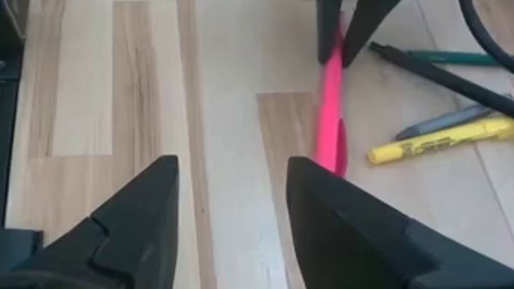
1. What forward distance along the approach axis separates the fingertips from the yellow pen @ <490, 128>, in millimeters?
172 millimeters
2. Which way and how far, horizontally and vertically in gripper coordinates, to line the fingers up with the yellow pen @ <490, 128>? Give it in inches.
6.8 inches to the right; 2.7 inches down
